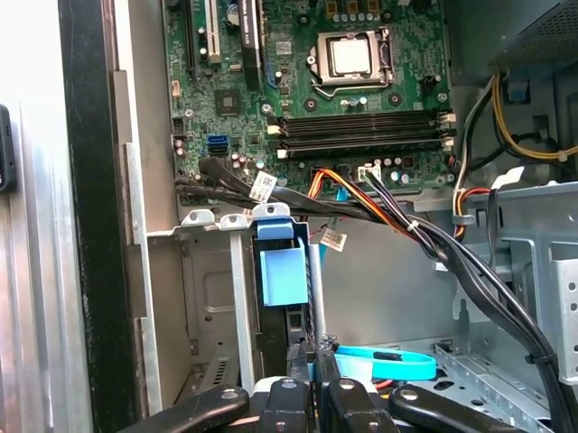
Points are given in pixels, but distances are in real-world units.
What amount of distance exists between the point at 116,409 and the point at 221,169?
0.156 m

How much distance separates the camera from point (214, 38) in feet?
0.969

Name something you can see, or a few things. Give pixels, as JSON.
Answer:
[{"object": "light blue flat cable", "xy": [388, 365]}]

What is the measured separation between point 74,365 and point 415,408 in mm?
328

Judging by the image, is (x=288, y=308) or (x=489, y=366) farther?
(x=489, y=366)

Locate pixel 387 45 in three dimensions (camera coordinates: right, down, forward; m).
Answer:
(0.087, -0.155, 0.313)

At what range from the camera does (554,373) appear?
19.5cm

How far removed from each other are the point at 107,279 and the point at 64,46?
98 millimetres

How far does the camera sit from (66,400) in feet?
1.041

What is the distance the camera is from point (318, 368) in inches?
5.28

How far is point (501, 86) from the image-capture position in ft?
1.084

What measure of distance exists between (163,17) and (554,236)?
339mm

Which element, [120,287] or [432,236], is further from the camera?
[432,236]

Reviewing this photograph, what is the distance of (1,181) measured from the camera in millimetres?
299

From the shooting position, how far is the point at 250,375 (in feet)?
0.556

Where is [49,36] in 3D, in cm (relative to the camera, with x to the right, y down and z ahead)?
(-21.4, -16.5, 31.6)

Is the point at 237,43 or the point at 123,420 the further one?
the point at 237,43

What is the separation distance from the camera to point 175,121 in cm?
29.8
